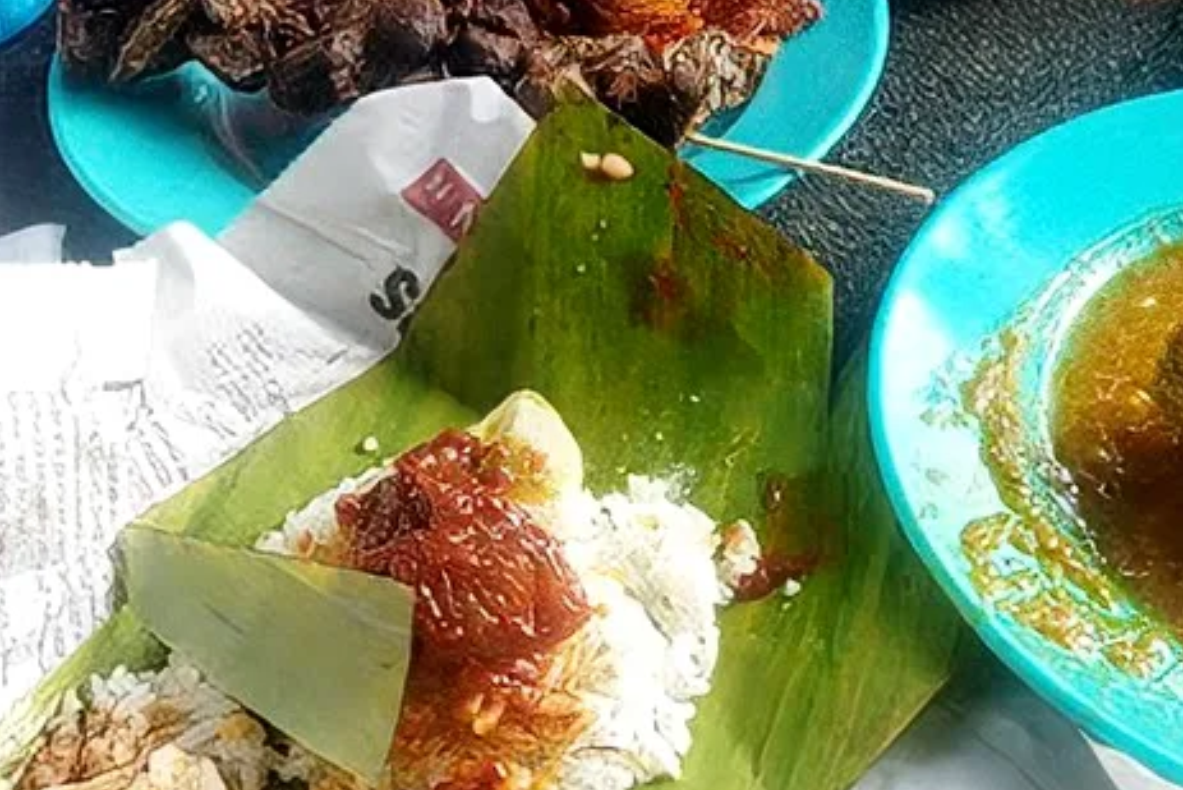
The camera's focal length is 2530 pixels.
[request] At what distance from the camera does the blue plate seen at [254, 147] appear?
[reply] 59.2 centimeters
